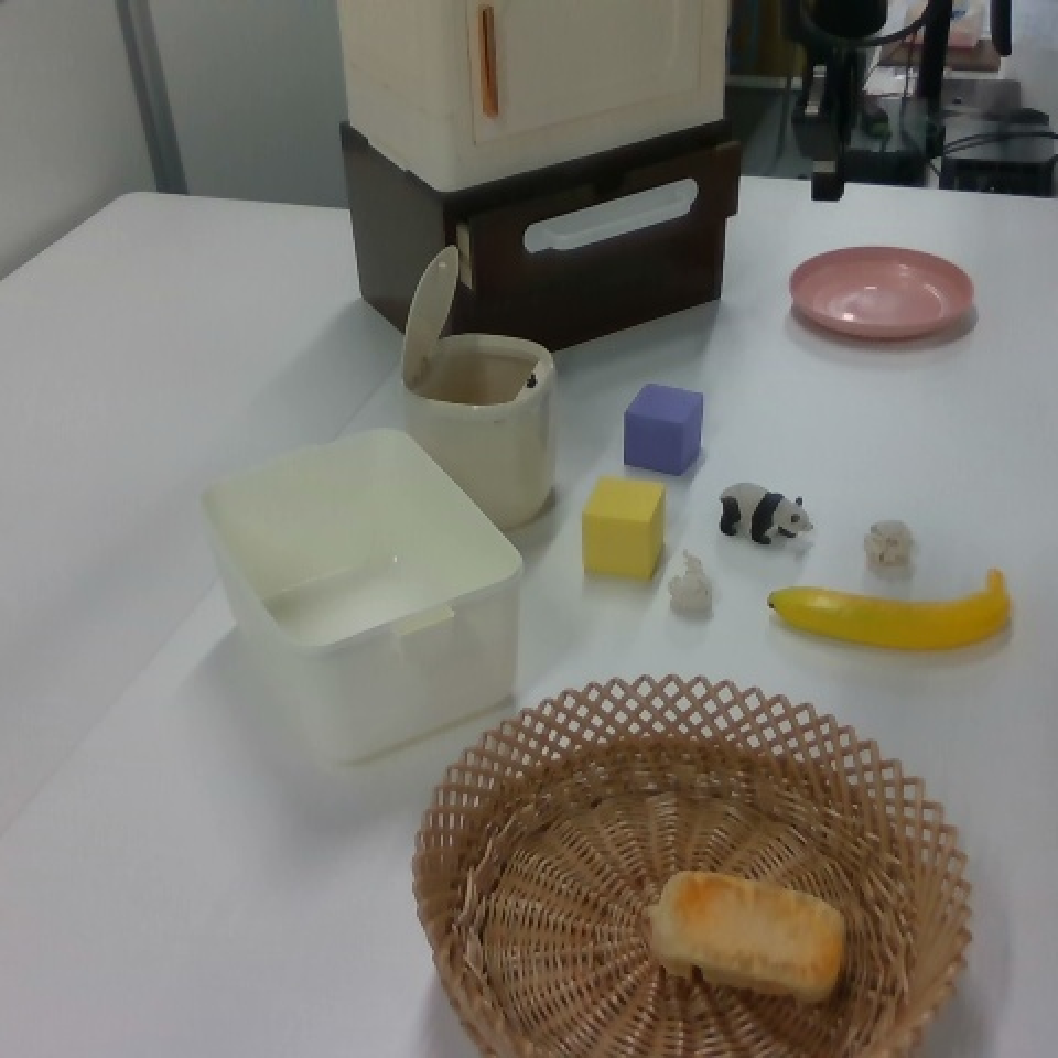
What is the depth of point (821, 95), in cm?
93.4
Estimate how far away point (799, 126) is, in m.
0.95
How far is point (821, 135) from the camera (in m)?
0.95
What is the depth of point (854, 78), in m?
0.95
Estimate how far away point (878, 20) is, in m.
0.92
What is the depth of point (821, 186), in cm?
101.2
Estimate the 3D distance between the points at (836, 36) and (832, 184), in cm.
11.9
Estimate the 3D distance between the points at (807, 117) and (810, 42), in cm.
5.0
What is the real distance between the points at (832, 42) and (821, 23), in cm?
1.6
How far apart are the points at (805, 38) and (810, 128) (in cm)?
6.0
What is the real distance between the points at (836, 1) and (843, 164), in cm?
13.4
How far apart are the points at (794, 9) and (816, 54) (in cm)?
3.3
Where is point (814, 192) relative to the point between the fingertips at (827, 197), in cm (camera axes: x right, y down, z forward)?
-1.1, -0.2, -0.5
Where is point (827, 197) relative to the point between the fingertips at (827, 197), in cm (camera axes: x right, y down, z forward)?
-0.3, 0.3, -1.2
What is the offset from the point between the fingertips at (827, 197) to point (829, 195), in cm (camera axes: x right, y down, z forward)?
-0.2, 0.2, -1.5
